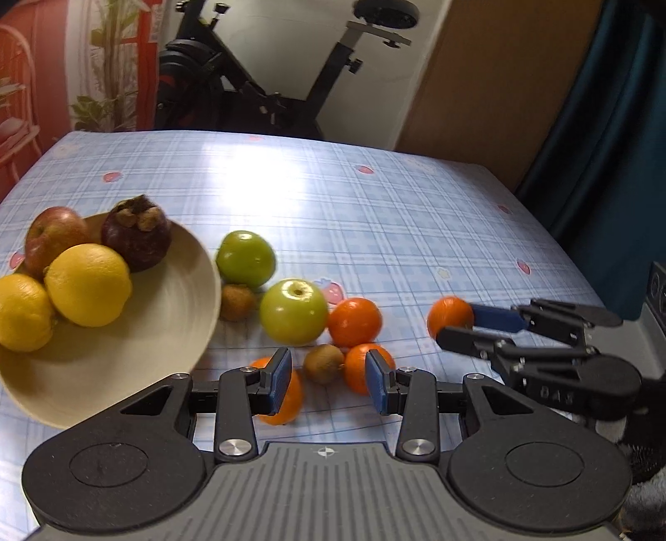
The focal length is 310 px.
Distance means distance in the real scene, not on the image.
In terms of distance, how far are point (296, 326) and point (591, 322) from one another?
225mm

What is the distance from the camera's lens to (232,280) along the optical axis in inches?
8.80

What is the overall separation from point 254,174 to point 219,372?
0.258 m

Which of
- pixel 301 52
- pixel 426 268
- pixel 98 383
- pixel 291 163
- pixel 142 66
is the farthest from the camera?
pixel 301 52

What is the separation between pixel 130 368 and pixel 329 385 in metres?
0.139

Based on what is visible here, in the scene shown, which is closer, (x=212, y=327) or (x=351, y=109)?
(x=212, y=327)

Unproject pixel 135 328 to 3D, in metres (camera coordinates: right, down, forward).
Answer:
(-0.139, 0.034, 0.194)

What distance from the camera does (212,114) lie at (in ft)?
3.239

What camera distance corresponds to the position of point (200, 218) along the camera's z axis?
29.1cm

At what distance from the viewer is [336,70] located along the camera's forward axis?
816 millimetres

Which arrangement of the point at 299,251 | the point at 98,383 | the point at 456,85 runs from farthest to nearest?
the point at 456,85
the point at 299,251
the point at 98,383

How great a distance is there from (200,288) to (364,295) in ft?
0.456

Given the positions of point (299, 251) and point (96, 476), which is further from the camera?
point (299, 251)

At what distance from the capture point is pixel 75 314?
0.491 feet

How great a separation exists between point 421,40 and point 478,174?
2.368 feet

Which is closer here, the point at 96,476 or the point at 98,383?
the point at 96,476

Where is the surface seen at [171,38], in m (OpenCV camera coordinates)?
(-0.601, -0.937, 0.809)

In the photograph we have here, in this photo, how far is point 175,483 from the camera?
45 millimetres

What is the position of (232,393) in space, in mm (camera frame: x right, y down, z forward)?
(-28, 33, 84)

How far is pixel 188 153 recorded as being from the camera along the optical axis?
0.373m

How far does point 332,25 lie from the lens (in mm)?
916

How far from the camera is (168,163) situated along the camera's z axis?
34.7 centimetres

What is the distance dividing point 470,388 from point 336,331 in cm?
13.9
